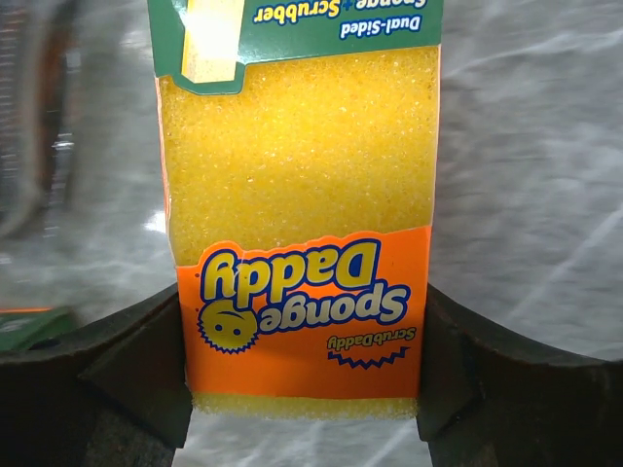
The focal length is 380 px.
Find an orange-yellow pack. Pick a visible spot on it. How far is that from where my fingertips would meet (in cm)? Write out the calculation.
Where the fingertips would meet: at (305, 279), depth ≈ 14.9 cm
Orange-yellow pack: at (299, 106), depth ≈ 9.1 cm
Forward = object depth - fingertip depth = 9.1 - 14.9 = -5.8 cm
Right of the fingertips ≈ 0.1 cm
Down from the fingertips ≈ -4.8 cm
Total distance = sqrt(forward^2 + right^2 + down^2) = sqrt((-5.8)^2 + 0.1^2 + (-4.8)^2) = 7.5 cm
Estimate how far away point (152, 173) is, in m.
0.165
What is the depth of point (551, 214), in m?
0.173
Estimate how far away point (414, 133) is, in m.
0.091
